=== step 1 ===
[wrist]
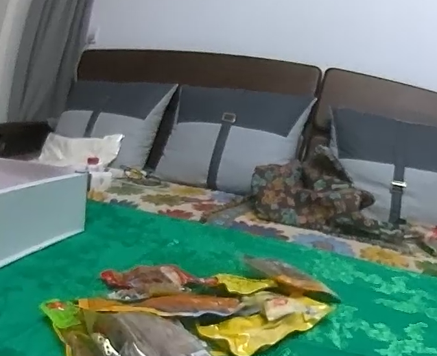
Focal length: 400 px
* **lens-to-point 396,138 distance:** 1.4 metres
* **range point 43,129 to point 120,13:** 0.7 metres
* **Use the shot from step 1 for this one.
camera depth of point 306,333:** 0.4 metres
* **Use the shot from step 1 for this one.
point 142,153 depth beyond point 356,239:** 0.6 metres
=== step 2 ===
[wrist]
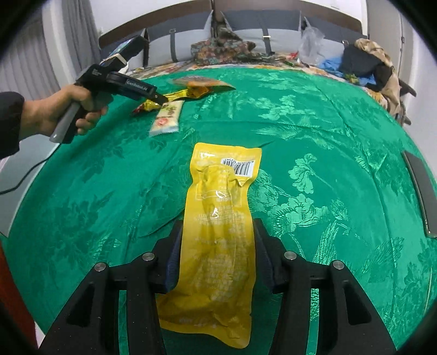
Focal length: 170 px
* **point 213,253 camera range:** 0.1 metres
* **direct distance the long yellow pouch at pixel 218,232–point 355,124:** 0.3 metres
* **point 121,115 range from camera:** 0.3 metres
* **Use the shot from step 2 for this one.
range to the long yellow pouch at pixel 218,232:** 0.1 metres
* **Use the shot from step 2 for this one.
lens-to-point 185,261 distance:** 0.1 metres
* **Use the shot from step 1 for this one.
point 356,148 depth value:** 1.4 metres
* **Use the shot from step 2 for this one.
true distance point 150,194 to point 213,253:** 0.1 metres
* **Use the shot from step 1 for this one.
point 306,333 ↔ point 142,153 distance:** 1.4 metres
